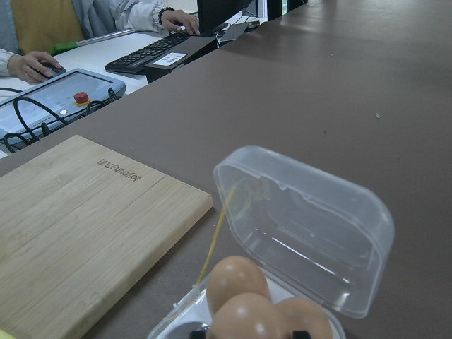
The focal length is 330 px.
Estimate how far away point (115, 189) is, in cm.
35.6
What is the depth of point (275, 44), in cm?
72.0
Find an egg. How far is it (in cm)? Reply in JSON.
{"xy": [236, 275], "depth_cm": 20.8}
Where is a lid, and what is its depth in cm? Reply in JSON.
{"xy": [318, 229], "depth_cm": 21.7}
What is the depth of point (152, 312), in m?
0.258
